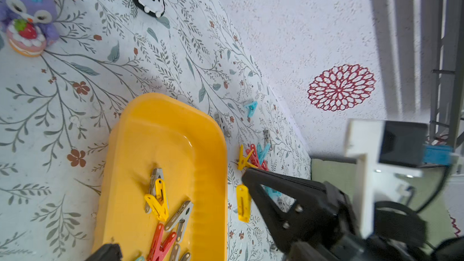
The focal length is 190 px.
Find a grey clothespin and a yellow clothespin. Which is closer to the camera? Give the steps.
Grey clothespin: at (180, 217), depth ~ 27.3 cm
Yellow clothespin: at (156, 201), depth ~ 22.8 cm
Comparison: 22.8 < 27.3
Closer: yellow clothespin
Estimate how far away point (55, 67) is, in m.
0.21
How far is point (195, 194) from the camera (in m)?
0.30
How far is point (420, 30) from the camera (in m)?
0.42
